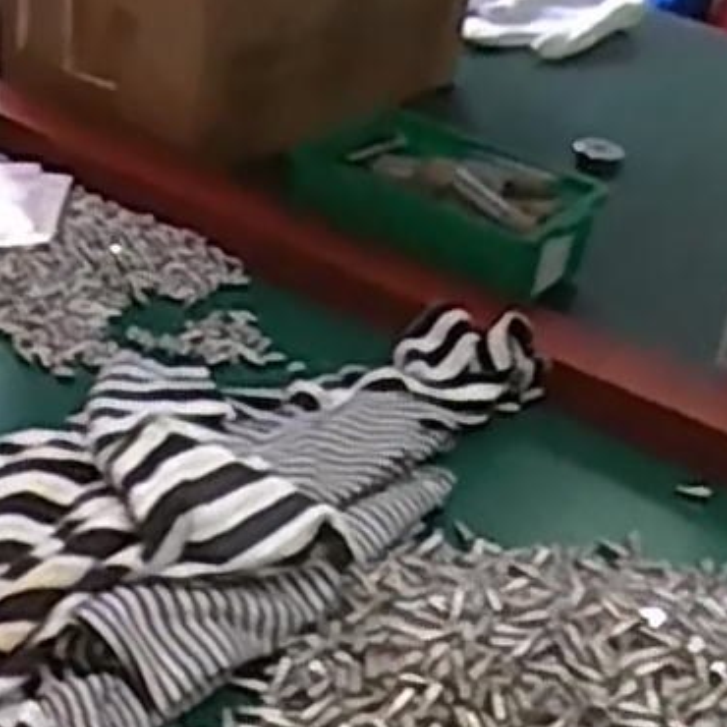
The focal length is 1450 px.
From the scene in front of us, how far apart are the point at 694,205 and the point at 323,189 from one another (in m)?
0.38

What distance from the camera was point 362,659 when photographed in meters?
0.48

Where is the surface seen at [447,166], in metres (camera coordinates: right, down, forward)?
(0.043, -0.102, 0.755)

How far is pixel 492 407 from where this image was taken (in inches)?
25.07

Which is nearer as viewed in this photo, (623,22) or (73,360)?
(73,360)

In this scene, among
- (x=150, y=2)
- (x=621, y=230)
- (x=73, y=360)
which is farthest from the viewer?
(x=621, y=230)

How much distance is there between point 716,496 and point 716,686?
152 mm

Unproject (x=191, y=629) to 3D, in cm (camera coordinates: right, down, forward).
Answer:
(-5.6, 8.6, 46.7)

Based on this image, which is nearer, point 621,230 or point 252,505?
point 252,505

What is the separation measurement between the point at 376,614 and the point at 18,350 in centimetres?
22.8

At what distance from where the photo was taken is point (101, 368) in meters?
0.63

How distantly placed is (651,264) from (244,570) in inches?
25.06

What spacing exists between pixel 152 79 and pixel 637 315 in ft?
1.43

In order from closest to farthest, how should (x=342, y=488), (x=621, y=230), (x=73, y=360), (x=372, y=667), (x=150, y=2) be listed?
(x=372, y=667) < (x=342, y=488) < (x=73, y=360) < (x=150, y=2) < (x=621, y=230)

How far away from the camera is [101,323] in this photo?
663mm

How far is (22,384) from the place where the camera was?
0.63 metres

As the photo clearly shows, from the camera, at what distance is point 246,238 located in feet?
2.46

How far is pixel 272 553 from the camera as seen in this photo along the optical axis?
19.11 inches

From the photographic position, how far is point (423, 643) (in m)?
0.48

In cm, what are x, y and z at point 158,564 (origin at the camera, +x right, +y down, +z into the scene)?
(-6.7, 6.5, 46.8)

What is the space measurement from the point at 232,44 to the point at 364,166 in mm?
96

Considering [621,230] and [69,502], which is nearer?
[69,502]

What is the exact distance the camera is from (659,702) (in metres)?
0.48
